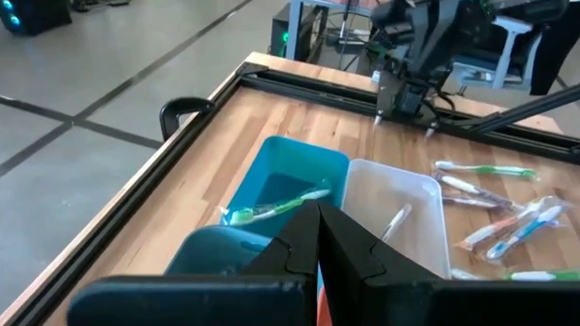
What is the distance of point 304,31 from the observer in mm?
2087

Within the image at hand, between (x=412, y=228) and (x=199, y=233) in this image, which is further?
(x=412, y=228)

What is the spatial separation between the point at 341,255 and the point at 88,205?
1.707 meters

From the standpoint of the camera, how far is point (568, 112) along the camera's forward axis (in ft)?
8.028

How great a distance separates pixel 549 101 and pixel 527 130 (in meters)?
0.106

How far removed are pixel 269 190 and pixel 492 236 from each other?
13.23 inches

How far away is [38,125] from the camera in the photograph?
1852 millimetres

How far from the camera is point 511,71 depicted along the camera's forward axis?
1884 mm

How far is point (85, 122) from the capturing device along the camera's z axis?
192.2 cm

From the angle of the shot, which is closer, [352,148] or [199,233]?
[199,233]

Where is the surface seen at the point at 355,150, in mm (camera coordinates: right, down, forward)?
(120, -22, 560)

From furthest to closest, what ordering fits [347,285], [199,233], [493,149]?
[493,149]
[199,233]
[347,285]

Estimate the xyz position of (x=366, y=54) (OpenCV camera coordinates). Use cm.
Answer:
(65.9, -93.7, 262.6)

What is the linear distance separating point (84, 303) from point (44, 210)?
1.788 meters

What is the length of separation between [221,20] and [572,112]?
11.435ft

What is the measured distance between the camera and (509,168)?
0.550m

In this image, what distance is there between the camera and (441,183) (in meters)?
0.513

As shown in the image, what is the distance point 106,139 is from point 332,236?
2077 mm

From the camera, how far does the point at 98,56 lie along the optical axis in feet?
8.481

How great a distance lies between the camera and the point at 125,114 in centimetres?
202.3

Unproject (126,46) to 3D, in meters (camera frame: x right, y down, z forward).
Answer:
(-1.509, -1.081, 2.788)

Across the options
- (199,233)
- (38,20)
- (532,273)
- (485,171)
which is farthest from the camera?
(38,20)

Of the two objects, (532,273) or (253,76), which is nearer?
(532,273)
